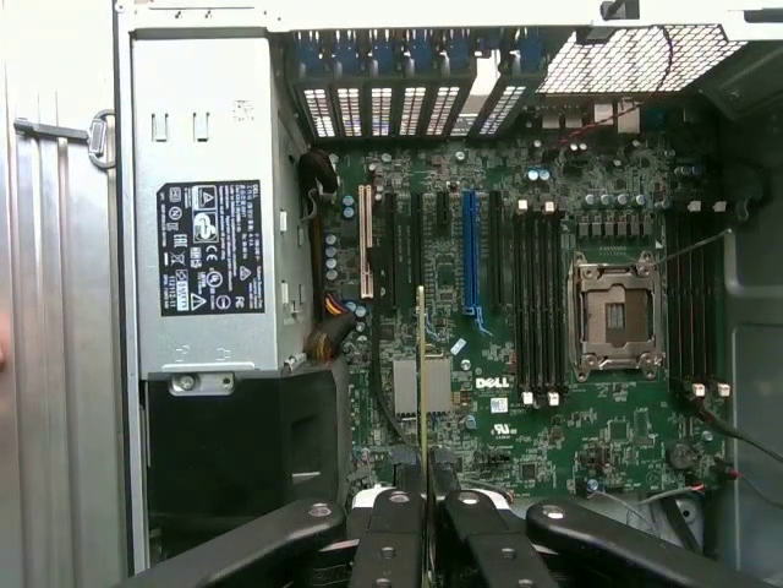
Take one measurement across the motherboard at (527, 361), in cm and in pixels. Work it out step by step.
True size ≈ 28.8 cm
Opposite edges: (520, 134), (532, 495)
Size in pixels = sqrt((532 - 520)^2 + (495 - 134)^2) = 361 px
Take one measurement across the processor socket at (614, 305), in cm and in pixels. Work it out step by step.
True size ≈ 8.2 cm
Opposite edges: (614, 265), (616, 369)
Size in pixels = sqrt((616 - 614)^2 + (369 - 265)^2) = 104 px
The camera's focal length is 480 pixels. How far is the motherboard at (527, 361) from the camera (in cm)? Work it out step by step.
Depth = focal length * true size / size in pixels = 480 * 28.8 / 361 = 38.3 cm
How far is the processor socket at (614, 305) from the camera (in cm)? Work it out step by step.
Depth = focal length * true size / size in pixels = 480 * 8.2 / 104 = 37.8 cm
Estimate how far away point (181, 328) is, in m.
0.232
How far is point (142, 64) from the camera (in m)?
0.230
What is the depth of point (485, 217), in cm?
38.1
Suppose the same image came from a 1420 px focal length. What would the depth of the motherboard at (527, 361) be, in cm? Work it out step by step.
Depth = focal length * true size / size in pixels = 1420 * 28.8 / 361 = 113.3 cm
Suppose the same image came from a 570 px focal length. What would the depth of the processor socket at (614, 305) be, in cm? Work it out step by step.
Depth = focal length * true size / size in pixels = 570 * 8.2 / 104 = 44.9 cm
